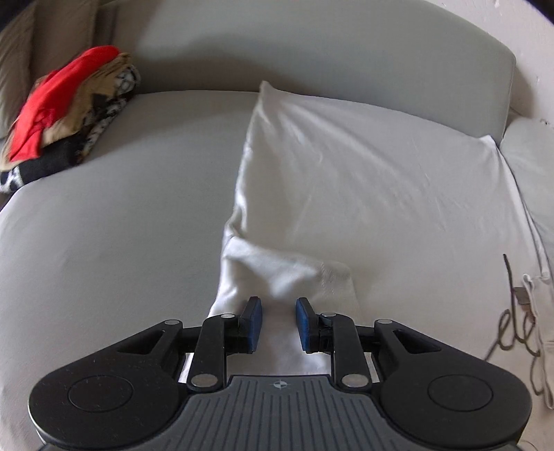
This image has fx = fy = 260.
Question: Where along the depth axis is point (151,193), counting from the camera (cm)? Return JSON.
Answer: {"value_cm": 20.3}

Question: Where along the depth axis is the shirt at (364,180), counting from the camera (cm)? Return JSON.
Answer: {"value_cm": 22.0}

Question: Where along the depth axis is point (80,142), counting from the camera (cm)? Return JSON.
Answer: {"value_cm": 23.8}

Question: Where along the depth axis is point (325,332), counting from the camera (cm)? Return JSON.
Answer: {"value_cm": 9.8}

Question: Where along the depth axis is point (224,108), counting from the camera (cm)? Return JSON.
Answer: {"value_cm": 30.1}

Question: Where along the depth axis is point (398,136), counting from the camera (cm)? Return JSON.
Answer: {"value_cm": 27.8}

